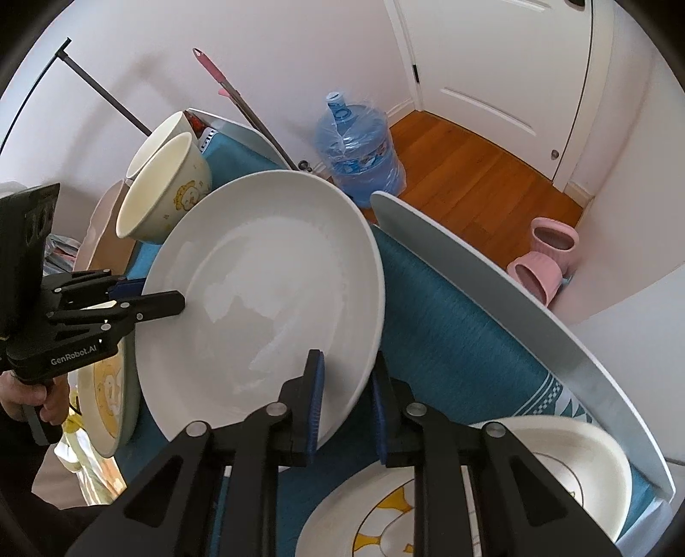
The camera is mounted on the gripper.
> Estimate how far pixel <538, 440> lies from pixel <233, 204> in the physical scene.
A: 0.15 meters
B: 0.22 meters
B
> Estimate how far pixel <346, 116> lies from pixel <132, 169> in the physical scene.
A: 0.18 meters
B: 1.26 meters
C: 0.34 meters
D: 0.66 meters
D
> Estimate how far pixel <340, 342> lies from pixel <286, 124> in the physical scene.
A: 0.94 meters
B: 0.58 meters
A
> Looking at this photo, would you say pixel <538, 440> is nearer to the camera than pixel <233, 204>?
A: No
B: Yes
B
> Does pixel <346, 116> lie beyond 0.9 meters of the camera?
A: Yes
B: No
B
